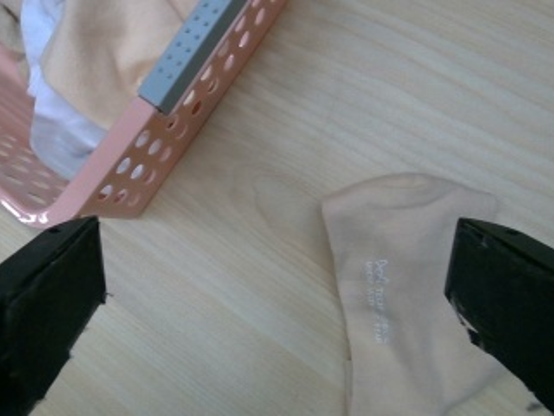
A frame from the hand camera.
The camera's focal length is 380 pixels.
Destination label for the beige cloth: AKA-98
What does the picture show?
A beige cloth item with small pale lettering lies on a light wood-grain surface between two dark gripper fingers, near a pink basket holding fabric.
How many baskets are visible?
Just one
Tell which is farther away: the spot at pixel column 369, row 148 or the spot at pixel column 70, row 97.
the spot at pixel column 369, row 148
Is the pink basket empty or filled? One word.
Filled
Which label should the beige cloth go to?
The beige cloth should go to AKA-98.
